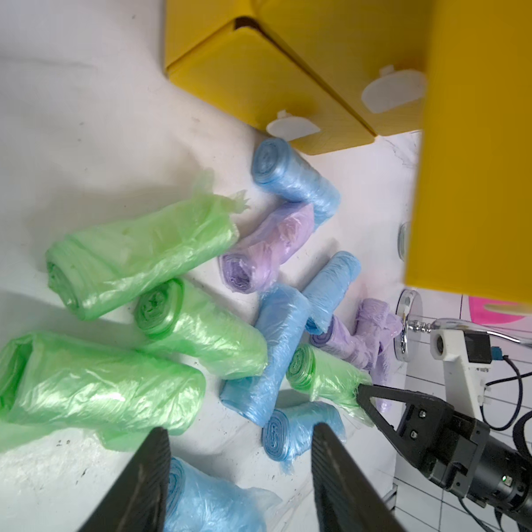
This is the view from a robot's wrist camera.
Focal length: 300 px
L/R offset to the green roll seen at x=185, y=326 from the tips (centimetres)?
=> Left 2.7 centimetres.
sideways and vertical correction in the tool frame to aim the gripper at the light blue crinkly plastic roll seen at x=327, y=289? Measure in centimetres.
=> Right 10.3 centimetres and down 7.9 centimetres.
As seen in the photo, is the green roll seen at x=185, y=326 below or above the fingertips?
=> Above.
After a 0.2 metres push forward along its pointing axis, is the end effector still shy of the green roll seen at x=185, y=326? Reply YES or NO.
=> NO.
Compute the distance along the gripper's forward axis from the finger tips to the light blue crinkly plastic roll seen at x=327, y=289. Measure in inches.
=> Approx. 8.6 inches.
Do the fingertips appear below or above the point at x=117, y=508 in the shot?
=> Above.
